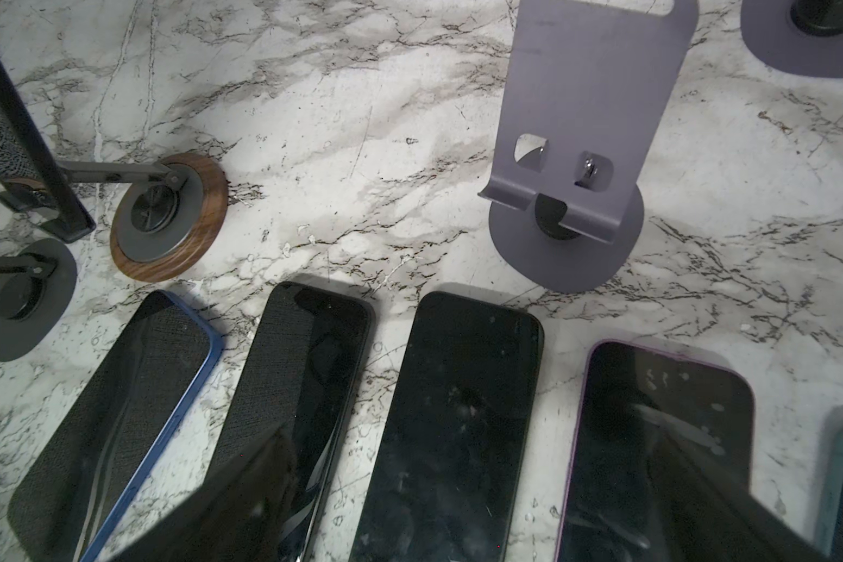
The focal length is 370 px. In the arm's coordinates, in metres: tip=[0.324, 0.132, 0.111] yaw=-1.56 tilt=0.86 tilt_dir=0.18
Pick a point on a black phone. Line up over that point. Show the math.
Black phone: at (297, 385)
Going straight down, the gripper lands at: (512, 428)
Offset right in the picture ~ -0.123 m
Offset up in the picture ~ 0.018 m
Picture right, in the arm's axes = (cos(yaw), sin(yaw)) = (cos(-1.56), sin(-1.56)) = (0.011, -1.000)
Picture up, in the arm's axes = (-sin(yaw), cos(yaw)) = (1.000, 0.011)
Move = offset right * picture right + offset up * picture up = -0.123 * (0.011, -1.000) + 0.018 * (1.000, 0.011) = (0.017, 0.123) m
Target = tip + move = (0.324, 0.132) + (0.017, 0.123) = (0.341, 0.255) m
Distance to move = sqrt(0.017**2 + 0.123**2) = 0.124 m
Lined up before moving (within 0.02 m)? 0.124 >= 0.02, so no
